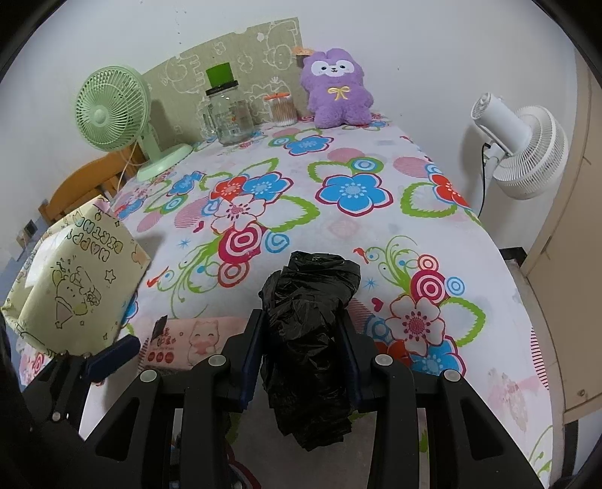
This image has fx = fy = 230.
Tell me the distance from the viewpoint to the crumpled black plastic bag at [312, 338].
Around 8.9 centimeters.
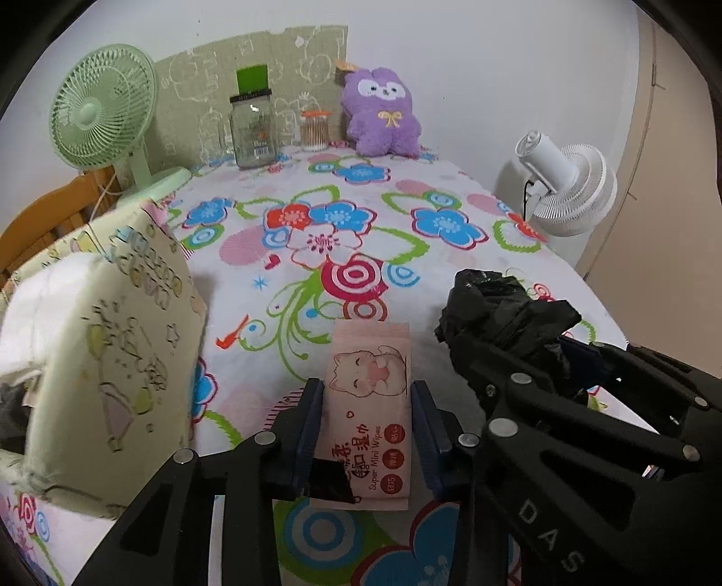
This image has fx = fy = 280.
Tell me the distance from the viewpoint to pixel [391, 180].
Around 35.1 centimeters.
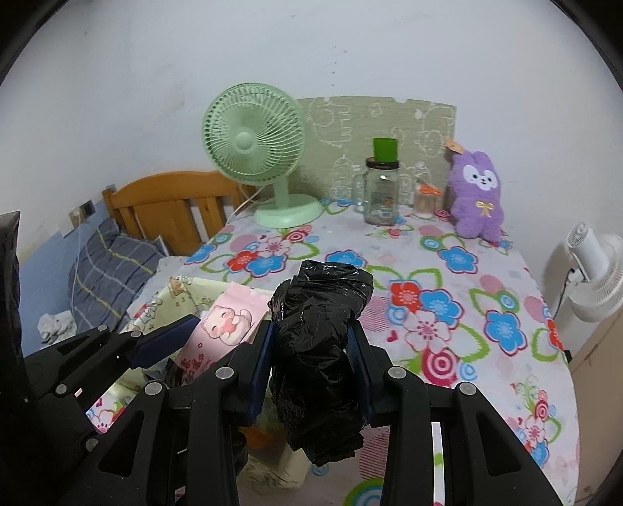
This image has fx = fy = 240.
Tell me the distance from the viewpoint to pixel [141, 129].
Around 65.9 centimeters.
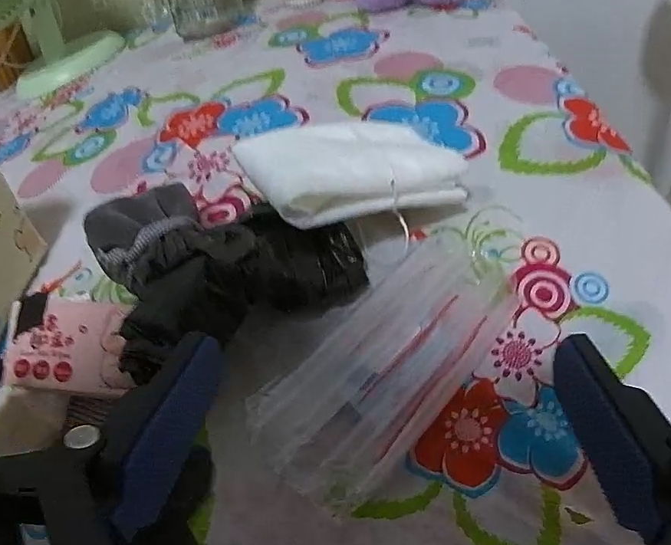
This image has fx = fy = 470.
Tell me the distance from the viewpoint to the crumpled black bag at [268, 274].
Around 16.3 centimeters.
